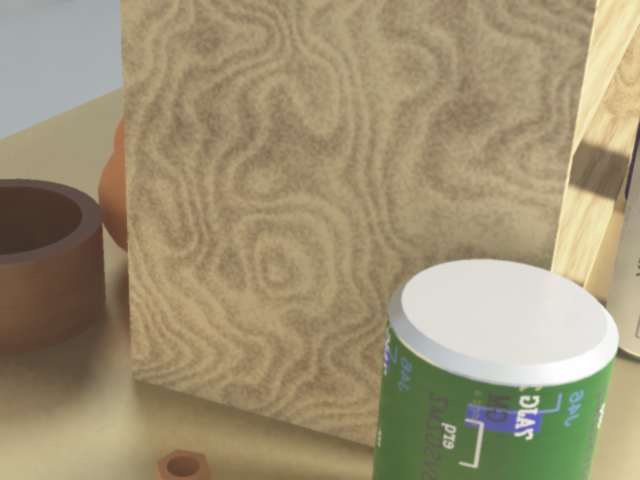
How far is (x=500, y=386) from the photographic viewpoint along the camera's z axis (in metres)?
0.316

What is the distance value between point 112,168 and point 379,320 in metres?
0.197

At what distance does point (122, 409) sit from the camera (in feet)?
1.541

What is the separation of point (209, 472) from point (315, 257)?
0.094 meters

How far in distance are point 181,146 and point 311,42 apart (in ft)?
0.243

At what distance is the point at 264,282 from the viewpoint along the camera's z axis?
44.1cm

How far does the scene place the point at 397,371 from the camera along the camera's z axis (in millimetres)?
340

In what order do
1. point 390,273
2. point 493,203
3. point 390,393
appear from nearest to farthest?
point 390,393 → point 493,203 → point 390,273

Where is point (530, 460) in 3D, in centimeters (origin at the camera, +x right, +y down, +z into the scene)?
(6.4, 6.8, 32.9)

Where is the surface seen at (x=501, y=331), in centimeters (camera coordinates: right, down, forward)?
(5.6, 2.8, 33.3)

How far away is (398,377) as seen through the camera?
340mm

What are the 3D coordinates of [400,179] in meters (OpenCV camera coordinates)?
(0.030, -0.022, 0.399)

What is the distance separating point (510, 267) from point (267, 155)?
0.106m

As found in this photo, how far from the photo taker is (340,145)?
1.320 ft

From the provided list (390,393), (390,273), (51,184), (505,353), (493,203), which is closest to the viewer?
(505,353)

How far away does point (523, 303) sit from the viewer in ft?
1.147

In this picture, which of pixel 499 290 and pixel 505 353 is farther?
pixel 499 290

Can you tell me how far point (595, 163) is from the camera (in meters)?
0.735

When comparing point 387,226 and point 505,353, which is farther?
point 387,226

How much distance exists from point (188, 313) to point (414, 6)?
0.171m

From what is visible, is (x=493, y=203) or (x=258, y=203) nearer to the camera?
(x=493, y=203)

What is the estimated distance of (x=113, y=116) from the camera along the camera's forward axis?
78.3cm

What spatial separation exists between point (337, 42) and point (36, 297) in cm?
20.0
